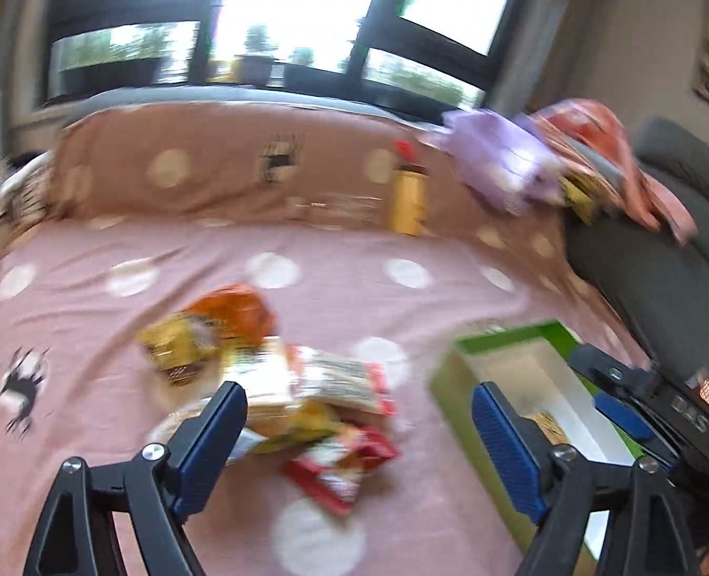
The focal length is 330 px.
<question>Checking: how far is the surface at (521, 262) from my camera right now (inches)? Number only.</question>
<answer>28.4</answer>
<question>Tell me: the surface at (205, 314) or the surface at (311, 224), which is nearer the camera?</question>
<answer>surface at (205, 314)</answer>
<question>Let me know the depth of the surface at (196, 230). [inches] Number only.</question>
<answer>18.6</answer>
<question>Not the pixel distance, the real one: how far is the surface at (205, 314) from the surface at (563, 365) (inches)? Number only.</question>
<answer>18.1</answer>
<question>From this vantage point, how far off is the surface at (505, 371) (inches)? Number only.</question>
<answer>15.4</answer>
